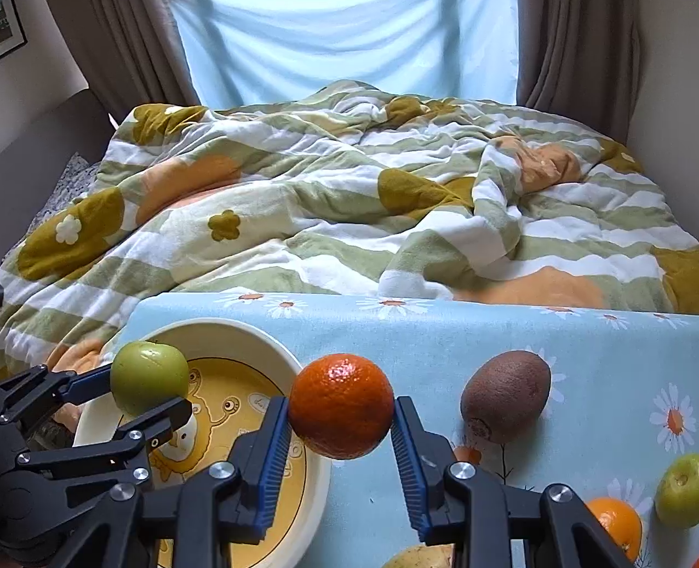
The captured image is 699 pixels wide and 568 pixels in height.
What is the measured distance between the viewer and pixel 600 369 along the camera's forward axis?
0.198 m

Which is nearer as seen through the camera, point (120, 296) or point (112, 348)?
point (112, 348)

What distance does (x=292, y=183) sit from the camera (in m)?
0.637

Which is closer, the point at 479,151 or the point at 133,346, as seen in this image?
the point at 133,346

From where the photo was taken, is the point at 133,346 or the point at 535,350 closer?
the point at 133,346

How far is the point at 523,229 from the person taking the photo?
22.89 inches

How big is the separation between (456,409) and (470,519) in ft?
0.502

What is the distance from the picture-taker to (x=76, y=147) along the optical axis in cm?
94.4

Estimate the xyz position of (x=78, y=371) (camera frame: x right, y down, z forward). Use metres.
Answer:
(-0.533, 0.154, 0.484)

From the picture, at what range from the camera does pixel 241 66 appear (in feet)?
3.790

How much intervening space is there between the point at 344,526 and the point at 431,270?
0.323m

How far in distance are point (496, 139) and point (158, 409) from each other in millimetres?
794

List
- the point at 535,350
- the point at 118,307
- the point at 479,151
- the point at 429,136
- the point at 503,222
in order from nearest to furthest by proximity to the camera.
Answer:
1. the point at 535,350
2. the point at 503,222
3. the point at 118,307
4. the point at 479,151
5. the point at 429,136

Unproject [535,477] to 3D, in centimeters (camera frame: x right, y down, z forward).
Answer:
(11.9, 11.7, 16.1)

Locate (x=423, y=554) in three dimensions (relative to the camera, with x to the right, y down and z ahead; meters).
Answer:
(0.035, 0.119, 0.111)

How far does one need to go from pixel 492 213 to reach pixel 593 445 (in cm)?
38.2

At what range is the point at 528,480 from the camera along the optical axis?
0.162 meters

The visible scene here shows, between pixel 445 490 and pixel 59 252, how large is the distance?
2.949ft

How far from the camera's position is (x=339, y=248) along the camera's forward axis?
561 millimetres

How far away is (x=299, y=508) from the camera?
0.162m

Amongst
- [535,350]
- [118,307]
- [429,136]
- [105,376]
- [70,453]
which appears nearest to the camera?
[70,453]

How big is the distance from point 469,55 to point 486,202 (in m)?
0.990

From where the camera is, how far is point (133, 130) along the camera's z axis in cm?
78.2
